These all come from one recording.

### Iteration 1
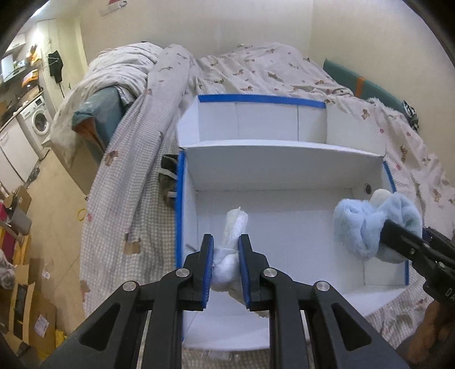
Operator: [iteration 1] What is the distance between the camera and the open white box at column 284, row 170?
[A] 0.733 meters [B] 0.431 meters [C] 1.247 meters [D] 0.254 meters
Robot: D
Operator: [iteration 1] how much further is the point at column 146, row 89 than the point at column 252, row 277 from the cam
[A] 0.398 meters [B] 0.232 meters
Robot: A

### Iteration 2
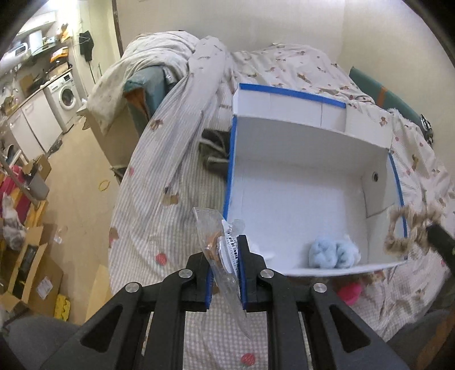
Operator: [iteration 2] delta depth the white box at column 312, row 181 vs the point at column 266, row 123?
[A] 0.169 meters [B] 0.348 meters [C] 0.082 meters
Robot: C
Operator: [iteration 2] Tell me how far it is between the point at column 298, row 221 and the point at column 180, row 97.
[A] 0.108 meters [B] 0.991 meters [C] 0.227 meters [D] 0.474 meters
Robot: D
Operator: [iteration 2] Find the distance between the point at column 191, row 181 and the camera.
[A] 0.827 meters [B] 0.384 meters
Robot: B
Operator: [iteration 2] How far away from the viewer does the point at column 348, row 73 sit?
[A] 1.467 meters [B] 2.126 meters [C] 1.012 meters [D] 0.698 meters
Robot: C
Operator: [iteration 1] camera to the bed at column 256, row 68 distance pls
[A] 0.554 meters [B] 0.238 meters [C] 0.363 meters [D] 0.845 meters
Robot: D
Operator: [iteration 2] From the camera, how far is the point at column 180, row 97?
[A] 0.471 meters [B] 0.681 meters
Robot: A
